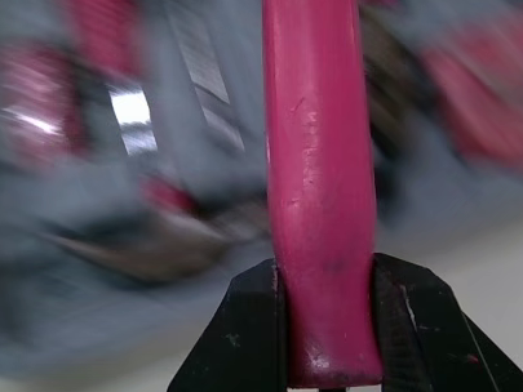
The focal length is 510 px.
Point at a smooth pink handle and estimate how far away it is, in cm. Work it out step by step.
Location: (323, 200)
Endpoints: (268, 176), (373, 169)
Span in pixels = √((373 − 268)² + (176 − 169)²) = 105 px
Physical span ≈ 2.0 cm
Depth = focal length × physical span / span in pixels = 510 × 2.0 / 105 = 9.7 cm
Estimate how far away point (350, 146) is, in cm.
9.3
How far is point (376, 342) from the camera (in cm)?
8.7
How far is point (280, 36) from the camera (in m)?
0.099
